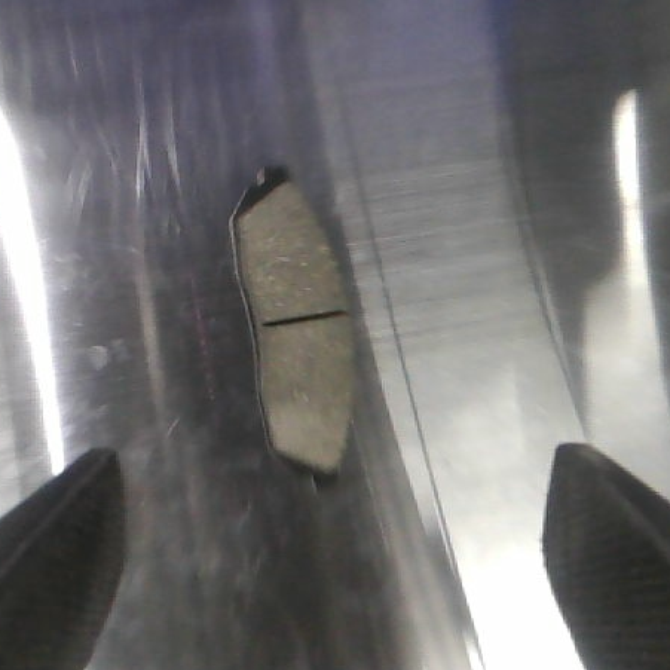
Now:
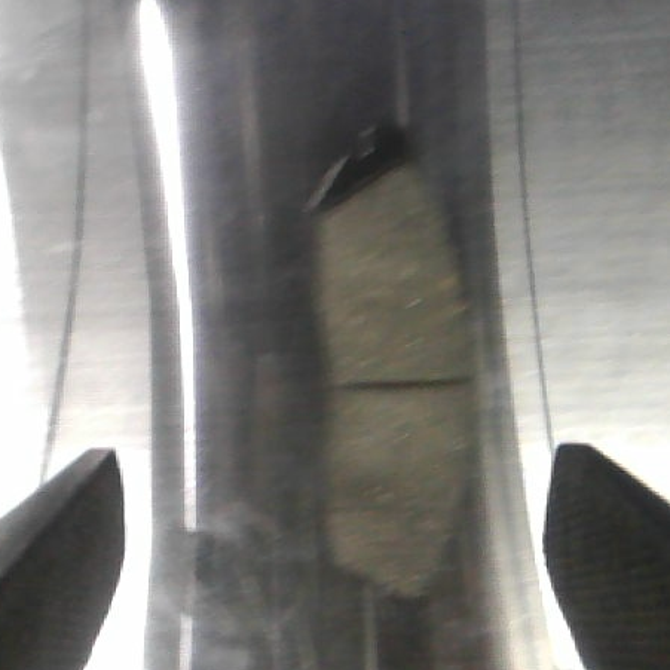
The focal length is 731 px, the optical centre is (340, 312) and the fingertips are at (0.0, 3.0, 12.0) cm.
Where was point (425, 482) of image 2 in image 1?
[327, 383]
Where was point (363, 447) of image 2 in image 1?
[283, 364]
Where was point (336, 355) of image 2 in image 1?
[260, 303]
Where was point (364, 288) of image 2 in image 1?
[271, 258]
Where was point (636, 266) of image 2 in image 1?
[448, 237]
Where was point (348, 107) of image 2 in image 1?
[246, 157]
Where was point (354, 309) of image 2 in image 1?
[267, 272]
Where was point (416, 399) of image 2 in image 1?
[314, 327]
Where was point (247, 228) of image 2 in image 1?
[190, 235]
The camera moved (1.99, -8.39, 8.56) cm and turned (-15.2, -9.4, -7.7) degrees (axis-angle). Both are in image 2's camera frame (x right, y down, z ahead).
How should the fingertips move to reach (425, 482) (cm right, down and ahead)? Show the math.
In image 1: (327, 383)
Lens distortion: small
Without the rotation = (327, 383) rotated by (15.2, 9.4, 7.7) degrees = (452, 193)
Parallax in y = 193 − 482 = -289 px
Pixels from centre = 193 − 312 = -119 px
Depth = (focal length × move down − pixels from centre × move ahead) / parallax = (731 × (-8.39) − (-119) × 8.56) / (-289) = (-6133.09 − (-1018.64)) / (-289) = -5114.45 / (-289) = 17.7 cm
Right of the camera = (x − centre x) × depth / focal length = (425 − 340) × 17.7 / 731 = 2.1 cm
Down from the camera = (y − centre y) × depth / focal length = (482 − 312) × 17.7 / 731 = 4.1 cm
From the fingertips = (right, down, depth) − fingertips = (2.1, 4.1, 17.7) − (0.0, 3.0, 12.0) = (2.1, 1.1, 5.7) cm
Between the fingers? no
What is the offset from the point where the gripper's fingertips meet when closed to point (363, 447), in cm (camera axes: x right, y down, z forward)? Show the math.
In image 1: (283, 364)
Lens distortion: small
Without the rotation = (283, 364) rotated by (15.2, 9.4, 7.7) degrees = (410, 168)
Parallax in y = 168 − 447 = -279 px
Pixels from centre = 168 − 312 = -144 px
Depth = (focal length × move down − pixels from centre × move ahead) / parallax = (731 × (-8.39) − (-144) × 8.56) / (-279) = (-6133.09 − (-1232.64)) / (-279) = -4900.45 / (-279) = 17.6 cm
Right of the camera = (x − centre x) × depth / focal length = (363 − 340) × 17.6 / 731 = 0.6 cm
Down from the camera = (y − centre y) × depth / focal length = (447 − 312) × 17.6 / 731 = 3.3 cm
From the fingertips = (right, down, depth) − fingertips = (0.6, 3.3, 17.6) − (0.0, 3.0, 12.0) = (0.6, 0.3, 5.6) cm
Between the fingers? no
